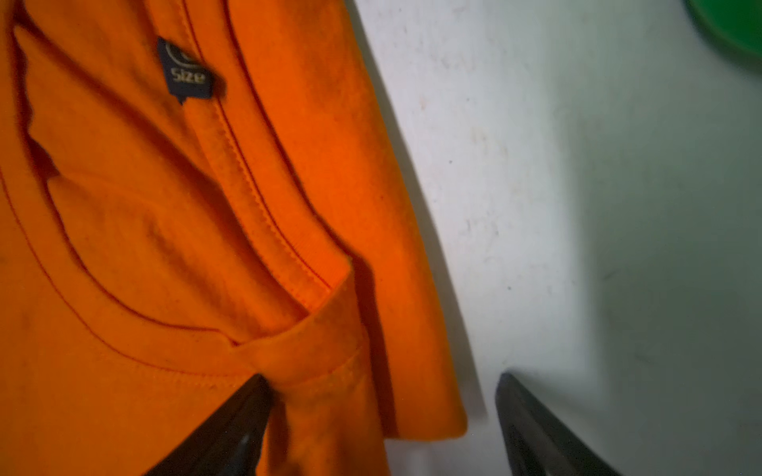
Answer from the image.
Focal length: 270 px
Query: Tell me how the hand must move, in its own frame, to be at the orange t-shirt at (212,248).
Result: left: 2.2 in, up: 1.8 in, forward: 0.5 in
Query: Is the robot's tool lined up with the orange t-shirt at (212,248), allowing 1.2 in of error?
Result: no
